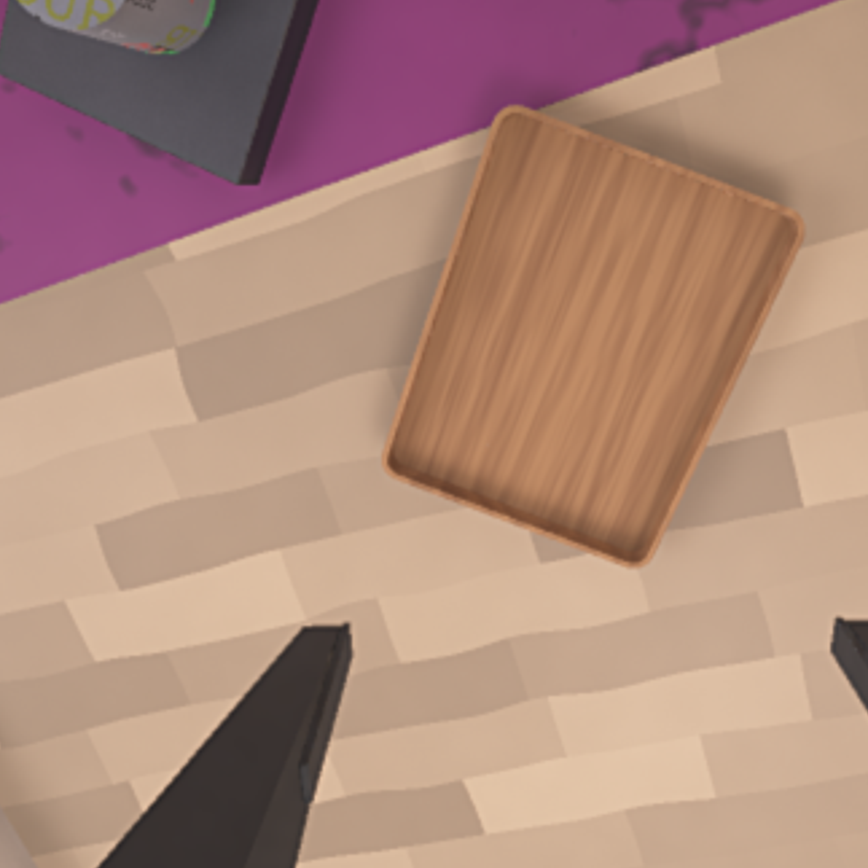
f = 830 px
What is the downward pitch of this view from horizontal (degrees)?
70 degrees
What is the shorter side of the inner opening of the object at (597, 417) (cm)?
8 centimeters
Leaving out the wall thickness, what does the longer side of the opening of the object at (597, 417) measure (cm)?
10 centimeters
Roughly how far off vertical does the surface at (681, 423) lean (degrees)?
89 degrees
